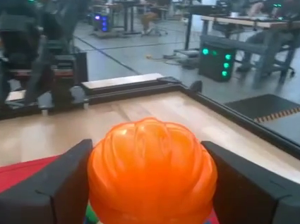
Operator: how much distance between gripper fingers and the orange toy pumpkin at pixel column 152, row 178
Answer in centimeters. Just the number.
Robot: 3.2
